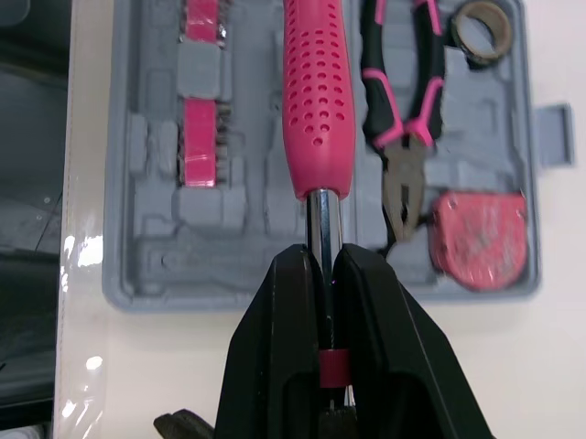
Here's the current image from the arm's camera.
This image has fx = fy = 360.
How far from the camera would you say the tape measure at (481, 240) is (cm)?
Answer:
19.9 centimetres
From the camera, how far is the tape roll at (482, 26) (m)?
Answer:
0.225 metres
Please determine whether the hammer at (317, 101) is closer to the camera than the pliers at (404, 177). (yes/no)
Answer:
yes
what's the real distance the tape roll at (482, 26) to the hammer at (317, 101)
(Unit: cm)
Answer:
18.7 centimetres
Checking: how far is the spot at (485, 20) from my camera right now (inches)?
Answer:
8.9 inches
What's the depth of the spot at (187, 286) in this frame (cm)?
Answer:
18.1 centimetres
